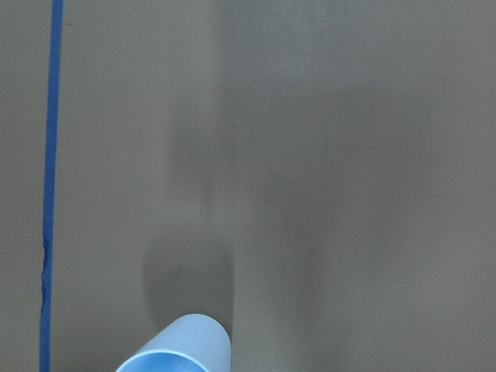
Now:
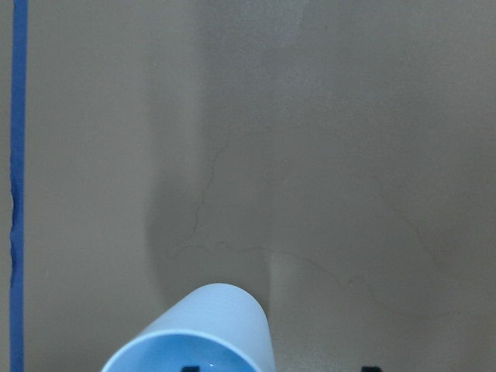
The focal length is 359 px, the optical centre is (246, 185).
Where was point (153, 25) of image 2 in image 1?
[148, 127]
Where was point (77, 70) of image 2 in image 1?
[93, 157]
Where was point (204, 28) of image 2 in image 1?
[185, 130]
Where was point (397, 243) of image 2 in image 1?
[322, 286]
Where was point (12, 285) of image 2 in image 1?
[42, 313]
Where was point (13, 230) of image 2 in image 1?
[44, 272]
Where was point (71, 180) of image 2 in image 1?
[88, 237]
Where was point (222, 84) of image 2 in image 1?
[198, 170]
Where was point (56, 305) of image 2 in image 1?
[75, 329]
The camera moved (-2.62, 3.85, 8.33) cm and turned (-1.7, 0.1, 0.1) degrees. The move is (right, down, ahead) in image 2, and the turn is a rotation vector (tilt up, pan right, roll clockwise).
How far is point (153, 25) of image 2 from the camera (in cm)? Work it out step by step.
Match in image 1: (148, 127)
Lens distortion: small
With the camera's turn undone = (148, 127) rotated by (1.7, -0.1, -0.1) degrees = (147, 116)
Parallax in y = 116 − 25 = 91 px
Pixels from centre = 116 − 185 = -69 px
Depth = (focal length × move down − pixels from centre × move ahead) ÷ parallax = (359 × 3.85 − (-69) × 8.33) ÷ 91 = (1382.15 − (-574.77)) ÷ 91 = 1956.92 ÷ 91 = 21.5 cm
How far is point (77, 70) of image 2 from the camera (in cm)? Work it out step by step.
Match in image 1: (93, 157)
Lens distortion: small
With the camera's turn undone = (93, 157) rotated by (1.7, -0.1, -0.1) degrees = (92, 146)
Parallax in y = 146 − 70 = 76 px
Pixels from centre = 146 − 185 = -39 px
Depth = (focal length × move down − pixels from centre × move ahead) ÷ parallax = (359 × 3.85 − (-39) × 8.33) ÷ 76 = (1382.15 − (-324.87)) ÷ 76 = 1707.02 ÷ 76 = 22.5 cm
